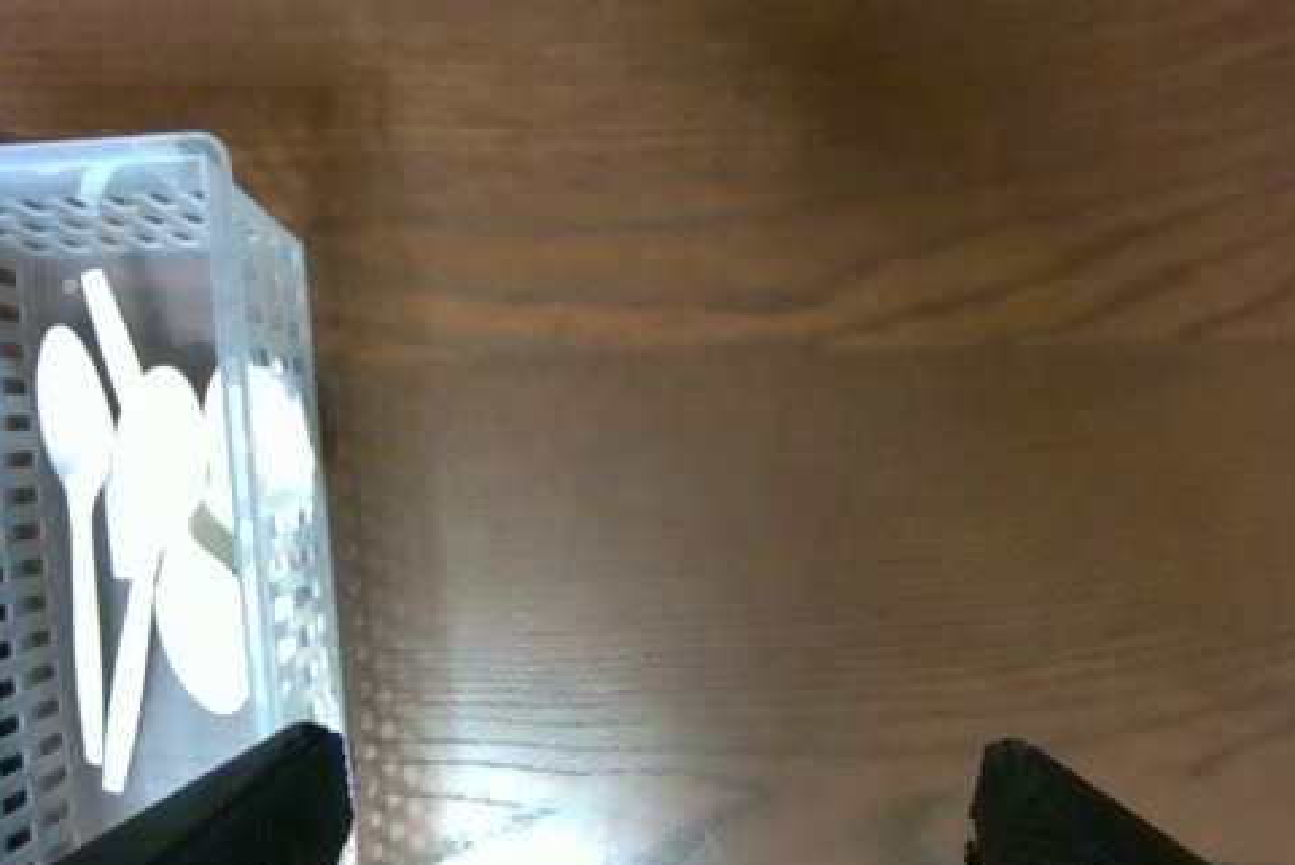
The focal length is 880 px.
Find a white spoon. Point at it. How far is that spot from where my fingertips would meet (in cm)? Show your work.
Where the fingertips would meet: at (652, 802), depth ≈ 9.5 cm
White spoon: at (162, 448), depth ≈ 32.3 cm
Forward = object depth − fingertip depth = 32.3 − 9.5 = 22.8 cm
Right of the fingertips ≈ -18.2 cm
Down from the fingertips ≈ -4.7 cm
Straight-line distance = √(forward² + right² + down²) = √(22.8² + (-18.2)² + (-4.7)²) = 29.5 cm
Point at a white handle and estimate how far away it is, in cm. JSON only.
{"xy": [84, 583], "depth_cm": 33.2}
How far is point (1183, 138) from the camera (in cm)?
34.3
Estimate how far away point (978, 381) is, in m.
0.346
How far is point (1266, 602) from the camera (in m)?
0.354
